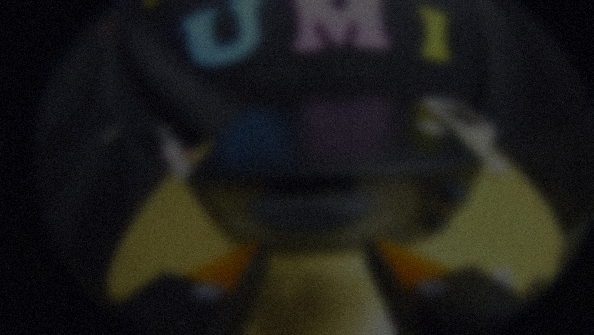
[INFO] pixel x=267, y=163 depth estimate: 7 in
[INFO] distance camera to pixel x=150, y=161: 27 in
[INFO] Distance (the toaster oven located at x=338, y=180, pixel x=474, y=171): 6 in
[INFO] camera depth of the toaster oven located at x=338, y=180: 6 in
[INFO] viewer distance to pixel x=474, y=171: 6 in
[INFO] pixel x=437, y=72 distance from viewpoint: 22 in
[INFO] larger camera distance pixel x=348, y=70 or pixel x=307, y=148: Pixel x=348, y=70
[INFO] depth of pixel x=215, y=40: 20 in
